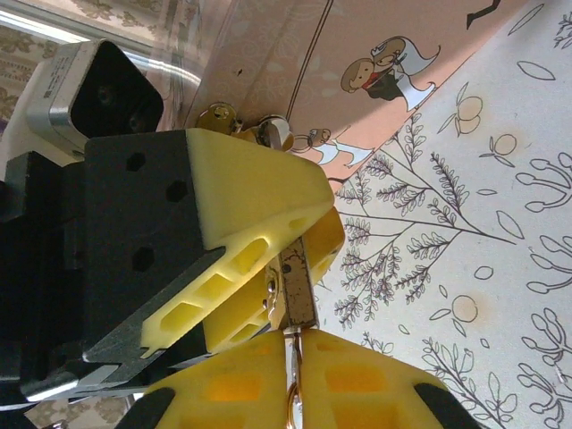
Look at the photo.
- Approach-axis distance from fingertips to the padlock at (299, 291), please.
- 6 millimeters
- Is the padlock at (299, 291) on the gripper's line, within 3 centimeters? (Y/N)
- Y
